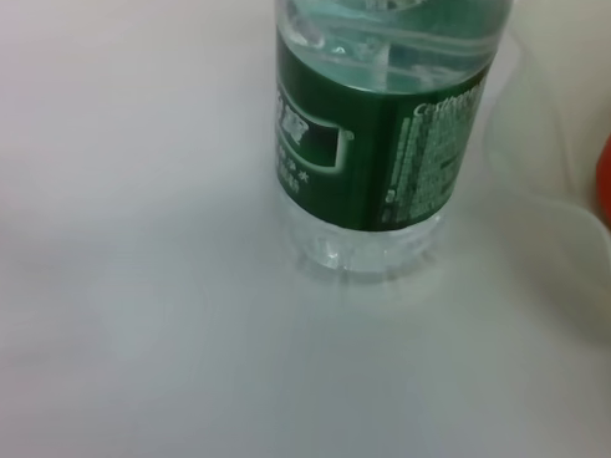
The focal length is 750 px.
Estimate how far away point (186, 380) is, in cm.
22.6
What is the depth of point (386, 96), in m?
0.19
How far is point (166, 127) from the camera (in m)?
0.29
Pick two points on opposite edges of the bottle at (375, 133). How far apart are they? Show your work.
Real span: about 5.7 cm
Opposite edges: (274, 132), (469, 134)
Apparent span = sqrt((469 - 274)^2 + (134 - 132)^2) = 195 px
